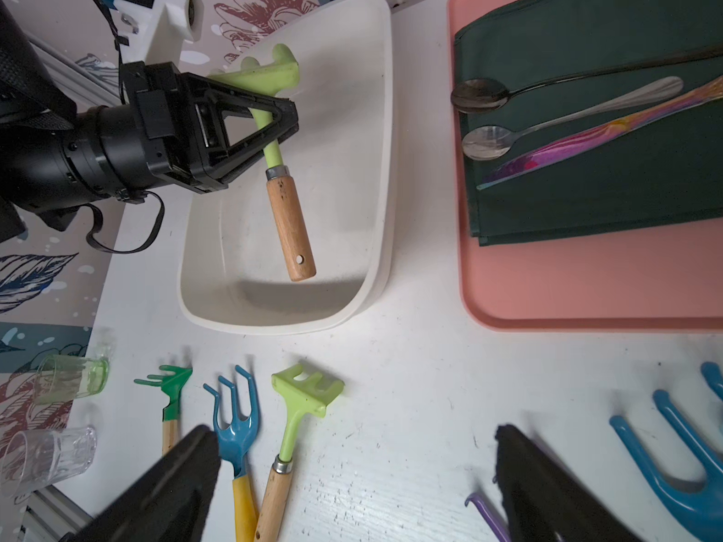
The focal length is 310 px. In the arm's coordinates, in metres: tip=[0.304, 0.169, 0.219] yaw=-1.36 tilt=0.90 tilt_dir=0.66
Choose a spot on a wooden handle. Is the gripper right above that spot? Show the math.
Wooden handle: pixel (281, 185)
Going straight down, the gripper lands at: (465, 399)
Error right in the image ≈ -0.099 m
Error up in the image ≈ 0.147 m
Image right, in the arm's axes = (cos(yaw), sin(yaw)) = (cos(-1.36), sin(-1.36)) = (0.209, -0.978)
Image up, in the arm's axes = (-sin(yaw), cos(yaw)) = (0.978, 0.209)
Move = error right · image right + error up · image up = -0.099 · (0.209, -0.978) + 0.147 · (0.978, 0.209) = (0.123, 0.128) m
New position = tip + move = (0.304, 0.169) + (0.123, 0.128) = (0.427, 0.297) m
Length of the move = √(0.123² + 0.128²) = 0.178 m
Lined up (within 0.02 m)? 0.178 ≥ 0.02, so no
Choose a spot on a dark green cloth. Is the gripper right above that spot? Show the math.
Dark green cloth: pixel (703, 165)
Going straight down, the gripper lands at: (465, 399)
Error right in the image ≈ 0.182 m
Error up in the image ≈ 0.153 m
Image right, in the arm's axes = (cos(yaw), sin(yaw)) = (cos(-1.36), sin(-1.36)) = (0.209, -0.978)
Image up, in the arm's axes = (-sin(yaw), cos(yaw)) = (0.978, 0.209)
Move = error right · image right + error up · image up = 0.182 · (0.209, -0.978) + 0.153 · (0.978, 0.209) = (0.188, -0.146) m
New position = tip + move = (0.304, 0.169) + (0.188, -0.146) = (0.492, 0.023) m
Length of the move = √(0.188² + (-0.146)²) = 0.238 m
Lined up (within 0.02 m)? 0.238 ≥ 0.02, so no
